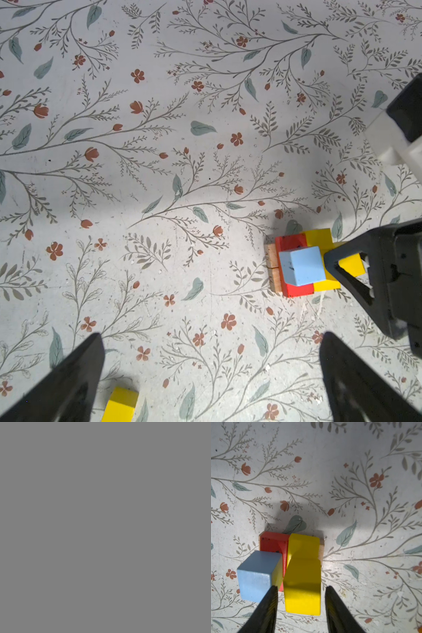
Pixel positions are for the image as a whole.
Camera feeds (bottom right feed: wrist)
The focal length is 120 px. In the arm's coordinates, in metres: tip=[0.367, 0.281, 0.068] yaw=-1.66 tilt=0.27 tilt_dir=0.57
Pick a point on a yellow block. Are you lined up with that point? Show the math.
Yellow block: pixel (303, 586)
Going straight down, the gripper lands at: (300, 592)
Error right in the picture ≈ 0.002 m
Error up in the picture ≈ 0.008 m
Picture right, in the arm's axes = (cos(yaw), sin(yaw)) = (cos(-1.66), sin(-1.66)) = (-0.089, -0.996)
Picture up, in the arm's axes = (-sin(yaw), cos(yaw)) = (0.996, -0.089)
Move = error right × picture right + error up × picture up = 0.002 × (-0.089, -0.996) + 0.008 × (0.996, -0.089) = (0.008, -0.003) m
Goal = tip + move = (0.367, 0.281) + (0.008, -0.003) = (0.375, 0.278) m
Distance to move = √(0.008² + (-0.003)²) = 0.009 m
Lined up (within 0.02 m)? 0.009 < 0.02, so yes
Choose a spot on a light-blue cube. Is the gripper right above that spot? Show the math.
Light-blue cube: pixel (256, 577)
Going straight down, the gripper lands at: (300, 592)
Error right in the picture ≈ -0.035 m
Error up in the picture ≈ 0.012 m
Picture right, in the arm's axes = (cos(yaw), sin(yaw)) = (cos(-1.66), sin(-1.66)) = (-0.089, -0.996)
Picture up, in the arm's axes = (-sin(yaw), cos(yaw)) = (0.996, -0.089)
Move = error right × picture right + error up × picture up = -0.035 × (-0.089, -0.996) + 0.012 × (0.996, -0.089) = (0.015, 0.034) m
Goal = tip + move = (0.367, 0.281) + (0.015, 0.034) = (0.382, 0.315) m
Distance to move = √(0.015² + 0.034²) = 0.037 m
Lined up (within 0.02 m)? 0.037 ≥ 0.02, so no
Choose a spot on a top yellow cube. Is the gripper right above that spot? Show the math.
Top yellow cube: pixel (303, 571)
Going straight down, the gripper lands at: (300, 592)
Error right in the picture ≈ 0.001 m
Error up in the picture ≈ 0.012 m
Picture right, in the arm's axes = (cos(yaw), sin(yaw)) = (cos(-1.66), sin(-1.66)) = (-0.089, -0.996)
Picture up, in the arm's axes = (-sin(yaw), cos(yaw)) = (0.996, -0.089)
Move = error right × picture right + error up × picture up = 0.001 × (-0.089, -0.996) + 0.012 × (0.996, -0.089) = (0.012, -0.002) m
Goal = tip + move = (0.367, 0.281) + (0.012, -0.002) = (0.379, 0.279) m
Distance to move = √(0.012² + (-0.002)²) = 0.012 m
Lined up (within 0.02 m)? 0.012 < 0.02, so yes
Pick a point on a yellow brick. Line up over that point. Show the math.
Yellow brick: pixel (304, 544)
Going straight down, the gripper lands at: (300, 592)
Error right in the picture ≈ 0.000 m
Error up in the picture ≈ 0.027 m
Picture right, in the arm's axes = (cos(yaw), sin(yaw)) = (cos(-1.66), sin(-1.66)) = (-0.089, -0.996)
Picture up, in the arm's axes = (-sin(yaw), cos(yaw)) = (0.996, -0.089)
Move = error right × picture right + error up × picture up = 0.000 × (-0.089, -0.996) + 0.027 × (0.996, -0.089) = (0.027, -0.002) m
Goal = tip + move = (0.367, 0.281) + (0.027, -0.002) = (0.394, 0.279) m
Distance to move = √(0.027² + (-0.002)²) = 0.027 m
Lined up before the move (within 0.02 m)? 0.027 ≥ 0.02, so no
